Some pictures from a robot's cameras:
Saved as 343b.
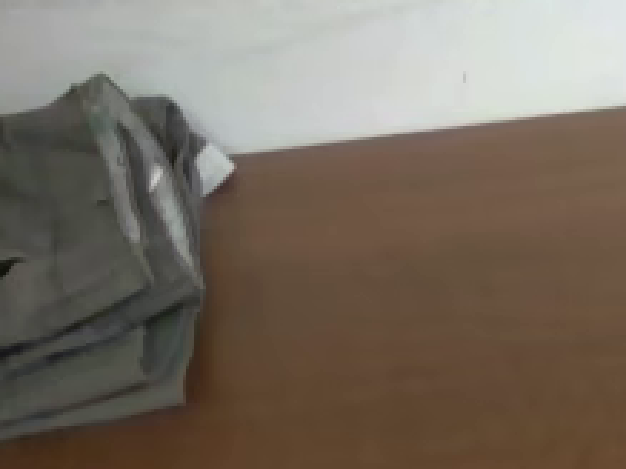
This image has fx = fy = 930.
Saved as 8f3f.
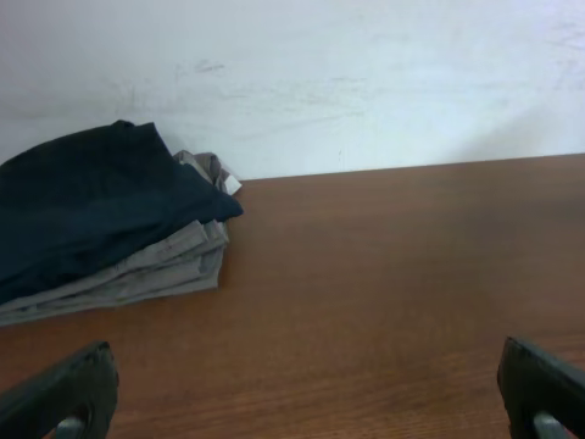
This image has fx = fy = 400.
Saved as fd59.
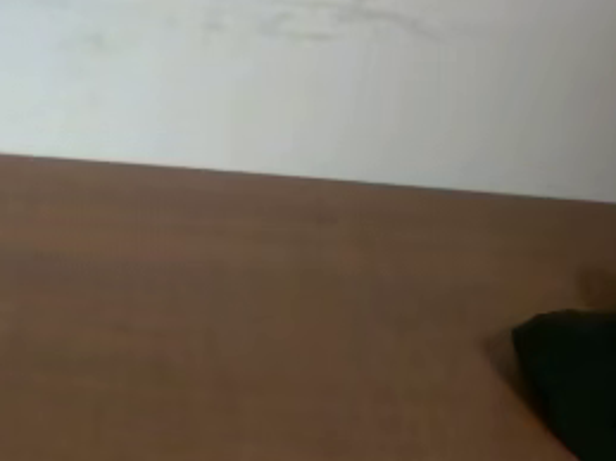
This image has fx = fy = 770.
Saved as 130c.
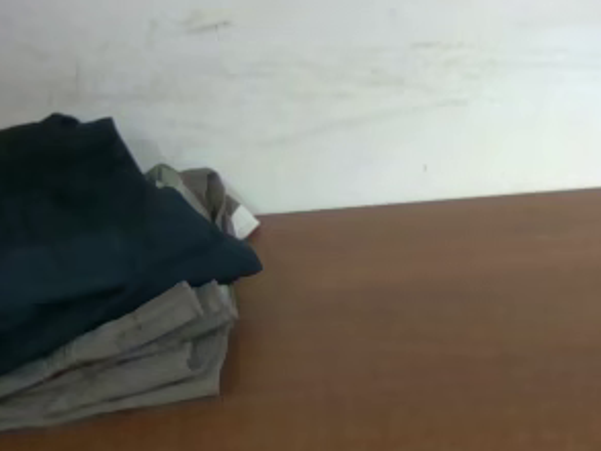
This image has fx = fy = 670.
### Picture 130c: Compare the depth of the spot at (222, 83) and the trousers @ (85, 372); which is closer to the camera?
the trousers @ (85, 372)

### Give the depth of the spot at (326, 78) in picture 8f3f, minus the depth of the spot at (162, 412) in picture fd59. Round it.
20 cm

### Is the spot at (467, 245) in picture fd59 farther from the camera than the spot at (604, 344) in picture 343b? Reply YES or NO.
YES

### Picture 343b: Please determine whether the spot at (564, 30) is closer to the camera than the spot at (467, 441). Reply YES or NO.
NO

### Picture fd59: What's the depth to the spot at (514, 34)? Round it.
60 cm

